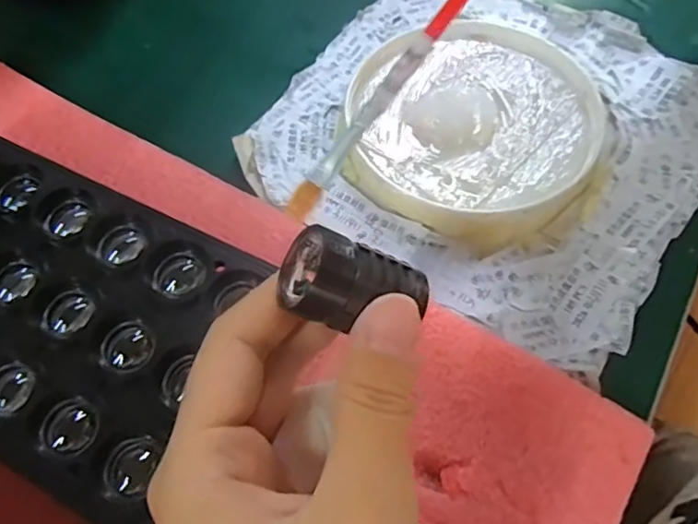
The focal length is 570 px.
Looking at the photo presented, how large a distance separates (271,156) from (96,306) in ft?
0.395

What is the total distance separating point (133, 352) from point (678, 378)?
0.640 metres

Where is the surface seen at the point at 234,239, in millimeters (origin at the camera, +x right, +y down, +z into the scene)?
(-51, -10, 253)

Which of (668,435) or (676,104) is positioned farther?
(668,435)

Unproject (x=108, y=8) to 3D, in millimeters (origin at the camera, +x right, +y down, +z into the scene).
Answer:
(-153, -161, 353)

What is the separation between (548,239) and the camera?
0.265 m

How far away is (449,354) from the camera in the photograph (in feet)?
0.751

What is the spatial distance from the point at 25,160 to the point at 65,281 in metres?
0.062

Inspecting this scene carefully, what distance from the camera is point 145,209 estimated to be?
21.8cm

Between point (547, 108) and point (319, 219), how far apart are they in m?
0.123

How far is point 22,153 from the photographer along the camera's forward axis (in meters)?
0.229

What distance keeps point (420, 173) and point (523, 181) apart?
0.149 feet

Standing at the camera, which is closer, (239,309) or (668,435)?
(239,309)

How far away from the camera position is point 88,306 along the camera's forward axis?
20.2 centimetres

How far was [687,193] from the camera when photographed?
27.8 centimetres

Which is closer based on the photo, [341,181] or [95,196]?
[95,196]

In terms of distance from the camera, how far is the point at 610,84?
30.9 cm

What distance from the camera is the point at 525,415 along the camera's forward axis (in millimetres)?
219

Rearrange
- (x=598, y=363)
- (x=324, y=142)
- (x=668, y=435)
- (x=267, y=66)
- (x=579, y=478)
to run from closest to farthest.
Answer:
(x=579, y=478), (x=598, y=363), (x=324, y=142), (x=267, y=66), (x=668, y=435)

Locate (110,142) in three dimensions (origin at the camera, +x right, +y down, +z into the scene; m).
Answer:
(-0.120, -0.060, 0.279)

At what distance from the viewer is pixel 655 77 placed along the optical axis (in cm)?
30.7

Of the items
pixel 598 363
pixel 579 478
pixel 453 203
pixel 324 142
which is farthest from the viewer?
pixel 324 142

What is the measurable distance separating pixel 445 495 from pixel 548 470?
0.038 meters
